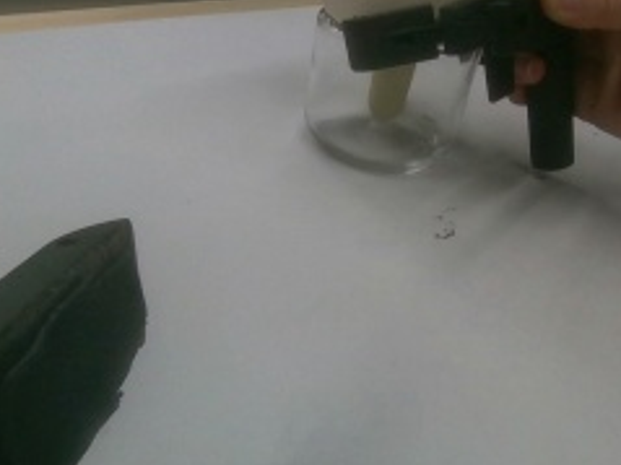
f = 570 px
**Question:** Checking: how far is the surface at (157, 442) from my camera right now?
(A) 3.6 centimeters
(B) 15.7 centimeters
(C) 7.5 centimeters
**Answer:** B

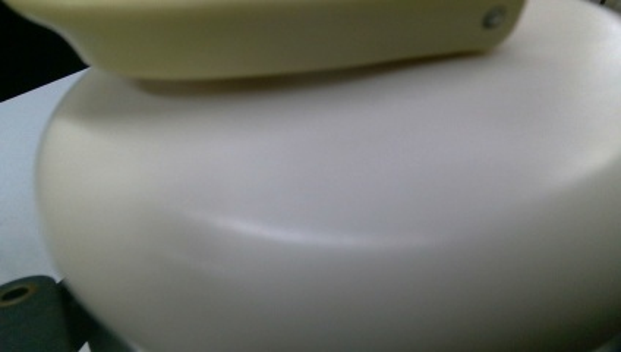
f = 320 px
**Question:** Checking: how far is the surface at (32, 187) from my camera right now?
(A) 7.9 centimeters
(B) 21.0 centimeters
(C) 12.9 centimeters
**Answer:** B

